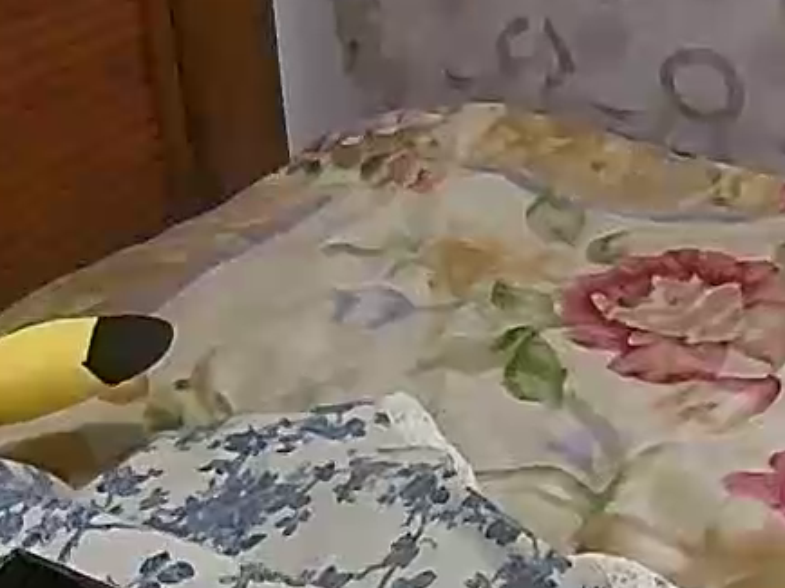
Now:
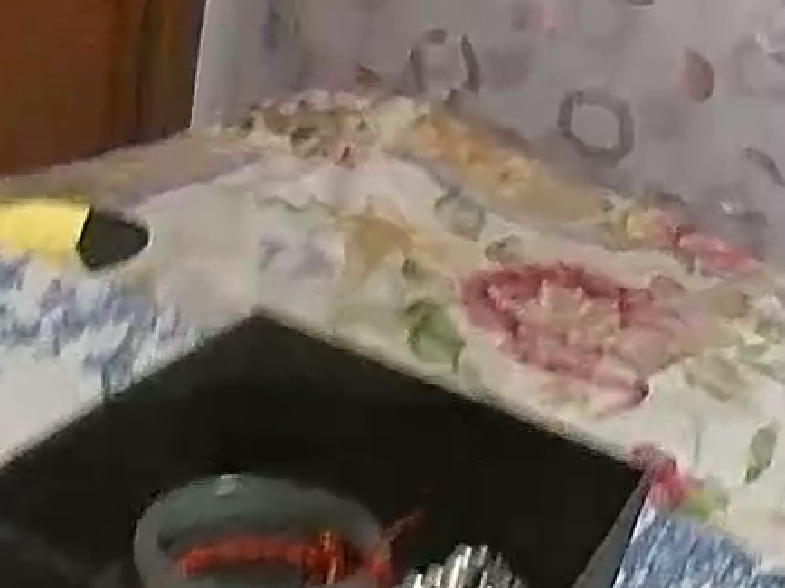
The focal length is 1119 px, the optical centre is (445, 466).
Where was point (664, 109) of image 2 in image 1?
[771, 53]
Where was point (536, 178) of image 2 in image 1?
[633, 162]
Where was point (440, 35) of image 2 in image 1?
[521, 23]
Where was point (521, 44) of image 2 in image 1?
[607, 15]
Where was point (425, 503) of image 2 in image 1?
out of view
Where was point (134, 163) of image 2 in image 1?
[194, 236]
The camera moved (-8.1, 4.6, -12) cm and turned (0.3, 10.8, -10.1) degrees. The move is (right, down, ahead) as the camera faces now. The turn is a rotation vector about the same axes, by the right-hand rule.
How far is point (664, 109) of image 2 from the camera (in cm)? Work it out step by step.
Same point in image 1: (771, 53)
Lens distortion: too large to triangulate
Depth ~ 205.5 cm
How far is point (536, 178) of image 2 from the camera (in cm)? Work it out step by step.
Same point in image 1: (633, 162)
Lens distortion: too large to triangulate
Depth ~ 146.4 cm
